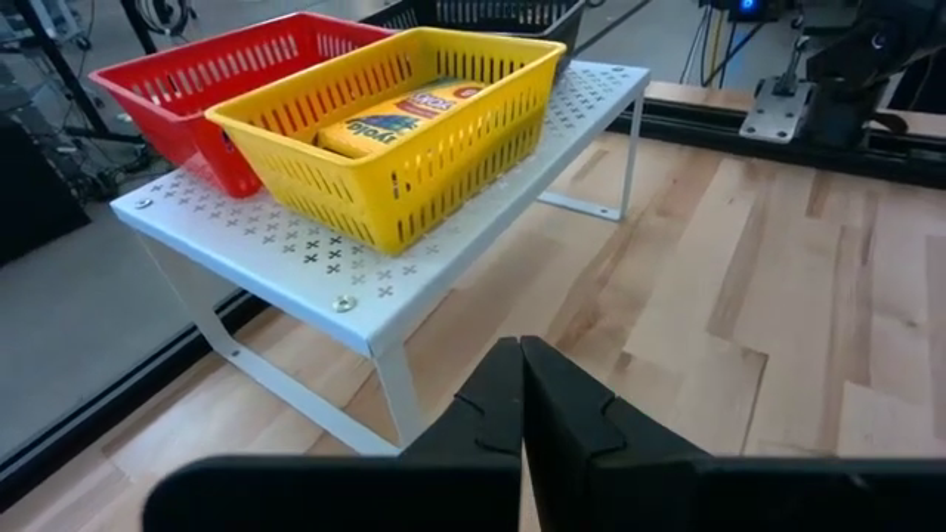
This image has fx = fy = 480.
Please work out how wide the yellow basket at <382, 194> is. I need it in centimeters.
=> 15.5 centimetres
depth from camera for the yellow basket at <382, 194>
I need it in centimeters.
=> 19.3 centimetres
